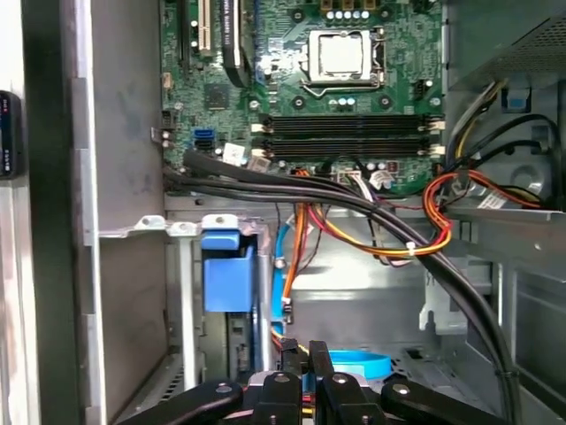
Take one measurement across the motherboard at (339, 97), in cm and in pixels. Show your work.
Actual span ≈ 24.6 cm
Opposite edges: (163, 97), (441, 97)
Span in the image = 441 - 163 = 278 px
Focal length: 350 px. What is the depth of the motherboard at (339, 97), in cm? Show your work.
Depth = focal length × actual span / span in the image = 350 × 24.6 / 278 = 31.0 cm
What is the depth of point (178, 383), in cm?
24.6
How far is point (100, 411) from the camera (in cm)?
16.5
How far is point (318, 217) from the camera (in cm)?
25.1
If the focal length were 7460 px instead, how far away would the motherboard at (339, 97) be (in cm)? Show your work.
Depth = focal length × actual span / span in the image = 7460 × 24.6 / 278 = 660.1 cm
